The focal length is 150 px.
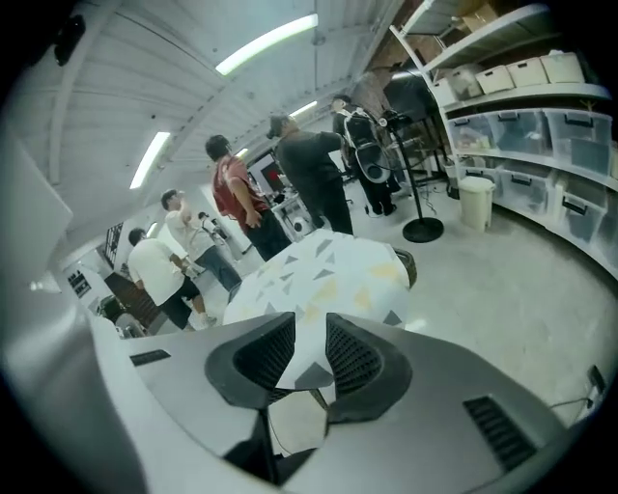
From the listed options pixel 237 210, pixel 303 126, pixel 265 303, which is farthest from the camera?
pixel 303 126

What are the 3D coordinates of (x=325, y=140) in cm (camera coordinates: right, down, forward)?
(11.8, -75.2, 93.5)

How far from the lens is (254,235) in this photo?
1160 millimetres

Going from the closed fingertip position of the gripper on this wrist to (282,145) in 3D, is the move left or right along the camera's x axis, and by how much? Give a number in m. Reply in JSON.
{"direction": "left", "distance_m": 0.218}

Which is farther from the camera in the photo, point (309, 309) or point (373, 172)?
point (373, 172)

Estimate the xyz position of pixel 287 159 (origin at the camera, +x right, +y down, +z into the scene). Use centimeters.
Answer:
(-18.5, -69.0, 110.1)

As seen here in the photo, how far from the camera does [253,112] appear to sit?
261.7 centimetres

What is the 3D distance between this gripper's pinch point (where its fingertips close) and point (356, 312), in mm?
236

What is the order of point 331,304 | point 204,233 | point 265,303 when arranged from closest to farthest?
point 331,304, point 265,303, point 204,233

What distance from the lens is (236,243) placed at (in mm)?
4237

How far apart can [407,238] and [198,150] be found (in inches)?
179.39

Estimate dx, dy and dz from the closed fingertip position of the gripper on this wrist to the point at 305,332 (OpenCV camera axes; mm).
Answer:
(-3, 159, 208)

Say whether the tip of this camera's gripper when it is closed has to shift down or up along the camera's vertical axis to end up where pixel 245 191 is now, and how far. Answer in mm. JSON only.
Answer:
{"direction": "up", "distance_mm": 387}

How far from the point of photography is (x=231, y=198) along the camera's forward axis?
40.82 inches

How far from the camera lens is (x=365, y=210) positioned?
235.2 cm

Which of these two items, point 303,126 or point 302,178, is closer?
point 302,178

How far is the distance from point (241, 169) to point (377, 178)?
4.409ft

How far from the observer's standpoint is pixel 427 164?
2.019 metres

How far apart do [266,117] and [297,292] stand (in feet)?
15.135

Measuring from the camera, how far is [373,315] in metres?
0.264

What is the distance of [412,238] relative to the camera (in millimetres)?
1238

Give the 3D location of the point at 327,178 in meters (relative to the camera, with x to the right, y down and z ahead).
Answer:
(0.145, -0.515, 1.107)

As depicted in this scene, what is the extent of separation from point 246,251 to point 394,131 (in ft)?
15.064

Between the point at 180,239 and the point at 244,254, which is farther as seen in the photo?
the point at 244,254

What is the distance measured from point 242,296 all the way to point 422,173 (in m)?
3.487

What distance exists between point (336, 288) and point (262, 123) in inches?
189.62

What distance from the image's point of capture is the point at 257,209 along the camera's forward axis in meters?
1.071
